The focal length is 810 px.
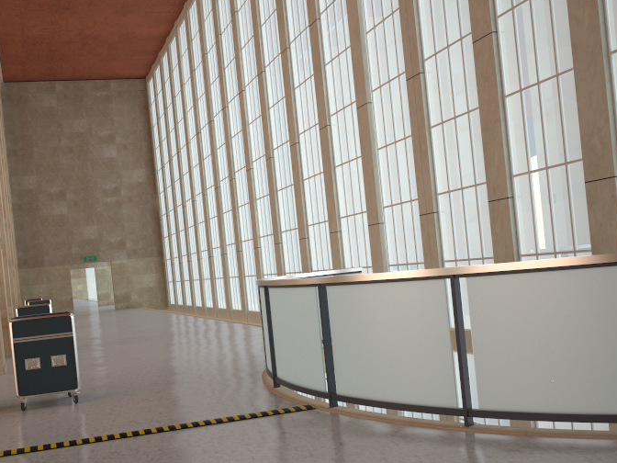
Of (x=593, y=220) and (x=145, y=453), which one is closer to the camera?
(x=145, y=453)

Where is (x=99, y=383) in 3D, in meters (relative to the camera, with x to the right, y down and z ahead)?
(-4.17, 3.03, 15.97)

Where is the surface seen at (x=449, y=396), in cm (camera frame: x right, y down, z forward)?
(157, 184, 904)

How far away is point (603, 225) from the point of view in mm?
14575

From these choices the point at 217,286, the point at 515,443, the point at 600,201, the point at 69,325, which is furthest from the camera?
the point at 217,286

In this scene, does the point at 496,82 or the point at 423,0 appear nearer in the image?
the point at 496,82

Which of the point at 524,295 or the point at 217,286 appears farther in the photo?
the point at 217,286

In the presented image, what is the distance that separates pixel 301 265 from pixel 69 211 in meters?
34.1

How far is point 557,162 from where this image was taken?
52.2ft

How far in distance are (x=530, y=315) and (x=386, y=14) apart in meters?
15.6

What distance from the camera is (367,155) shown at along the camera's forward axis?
78.7ft

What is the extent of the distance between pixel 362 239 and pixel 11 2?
27.8 m

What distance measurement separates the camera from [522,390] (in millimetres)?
8449

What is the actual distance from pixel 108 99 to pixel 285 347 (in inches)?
2066

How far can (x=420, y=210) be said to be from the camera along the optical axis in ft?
69.3

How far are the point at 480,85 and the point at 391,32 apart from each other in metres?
4.99

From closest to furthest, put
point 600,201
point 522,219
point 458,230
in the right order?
point 600,201
point 522,219
point 458,230

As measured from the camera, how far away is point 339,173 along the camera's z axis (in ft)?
87.3

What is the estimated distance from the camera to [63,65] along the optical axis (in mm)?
56203

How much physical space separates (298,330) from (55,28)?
4153 centimetres

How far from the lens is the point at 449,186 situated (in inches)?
782

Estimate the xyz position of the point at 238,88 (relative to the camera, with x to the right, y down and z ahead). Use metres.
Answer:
(-3.19, -6.45, 37.00)

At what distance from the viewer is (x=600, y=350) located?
8.01 m
